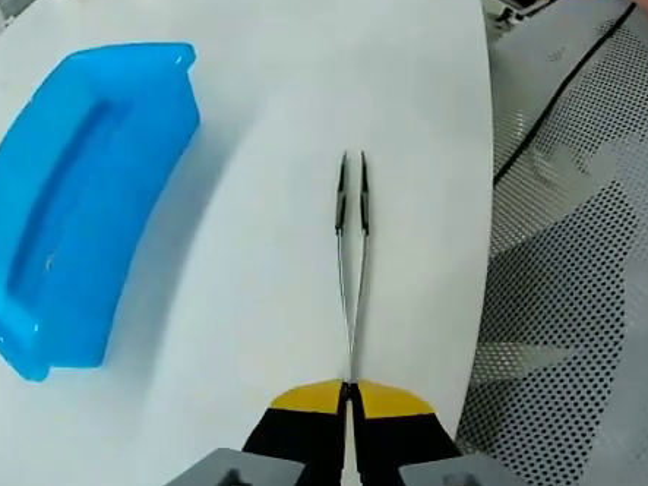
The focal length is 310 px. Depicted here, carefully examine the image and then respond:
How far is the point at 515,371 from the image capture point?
138 millimetres

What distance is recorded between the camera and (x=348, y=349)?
0.437 feet

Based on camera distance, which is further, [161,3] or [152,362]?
[161,3]

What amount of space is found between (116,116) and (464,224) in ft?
0.783

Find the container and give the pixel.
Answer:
(73,204)

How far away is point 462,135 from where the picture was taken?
181 mm

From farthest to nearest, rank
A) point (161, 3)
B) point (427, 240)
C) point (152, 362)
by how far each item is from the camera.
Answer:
point (161, 3) > point (427, 240) > point (152, 362)

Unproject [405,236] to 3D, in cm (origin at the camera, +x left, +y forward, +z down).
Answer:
(-4.2, 15.3, -0.3)

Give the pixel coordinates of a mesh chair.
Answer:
[628,292]

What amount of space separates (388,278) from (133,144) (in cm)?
13.6

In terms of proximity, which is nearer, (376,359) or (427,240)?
(376,359)

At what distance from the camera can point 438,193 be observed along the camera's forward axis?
0.537 ft

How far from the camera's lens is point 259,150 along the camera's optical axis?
167 millimetres

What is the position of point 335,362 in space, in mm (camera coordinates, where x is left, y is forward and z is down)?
(-4, 131, 53)

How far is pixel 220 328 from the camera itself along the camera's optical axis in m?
0.133

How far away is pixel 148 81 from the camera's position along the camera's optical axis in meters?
0.150

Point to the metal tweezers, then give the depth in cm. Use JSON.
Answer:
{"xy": [364, 214], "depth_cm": 15.2}

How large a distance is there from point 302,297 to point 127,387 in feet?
0.336

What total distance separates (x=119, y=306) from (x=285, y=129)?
0.447 ft

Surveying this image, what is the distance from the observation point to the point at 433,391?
0.417 ft
